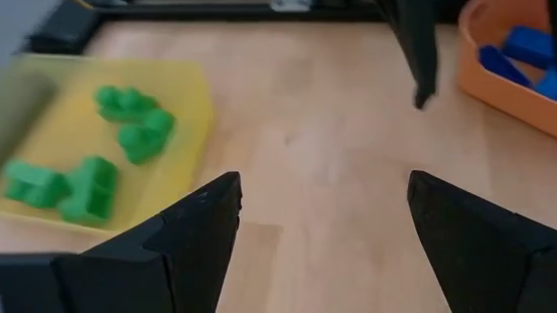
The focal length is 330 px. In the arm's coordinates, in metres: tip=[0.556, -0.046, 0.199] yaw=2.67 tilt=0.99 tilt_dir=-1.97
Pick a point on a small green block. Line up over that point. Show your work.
Small green block: pixel (36, 187)
Spot straight below the gripper: (333, 298)
Error right in the image ~ -0.285 m
Error up in the image ~ 0.098 m
Image right, in the arm's axes = (cos(yaw), sin(yaw)) = (cos(2.67), sin(2.67)) = (-0.891, 0.454)
Image up, in the arm's axes = (-sin(yaw), cos(yaw)) = (-0.454, -0.891)
Move = error right * image right + error up * image up = -0.285 * (-0.891, 0.454) + 0.098 * (-0.454, -0.891) = (0.209, -0.217) m
Goal = tip + move = (0.556, -0.046) + (0.209, -0.217) = (0.765, -0.263) m
Distance to move = sqrt(0.209**2 + (-0.217)**2) = 0.301 m
Lined up to begin with (within 0.02 m)? 0.301 >= 0.02, so no
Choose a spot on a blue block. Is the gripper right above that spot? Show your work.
Blue block: pixel (529, 42)
Spot straight below the gripper: (333, 298)
Error right in the image ~ 0.221 m
Error up in the image ~ 0.229 m
Image right, in the arm's axes = (cos(yaw), sin(yaw)) = (cos(2.67), sin(2.67)) = (-0.891, 0.454)
Image up, in the arm's axes = (-sin(yaw), cos(yaw)) = (-0.454, -0.891)
Move = error right * image right + error up * image up = 0.221 * (-0.891, 0.454) + 0.229 * (-0.454, -0.891) = (-0.301, -0.104) m
Goal = tip + move = (0.556, -0.046) + (-0.301, -0.104) = (0.255, -0.150) m
Distance to move = sqrt((-0.301)**2 + (-0.104)**2) = 0.318 m
Lined up (within 0.02 m)? 0.318 >= 0.02, so no
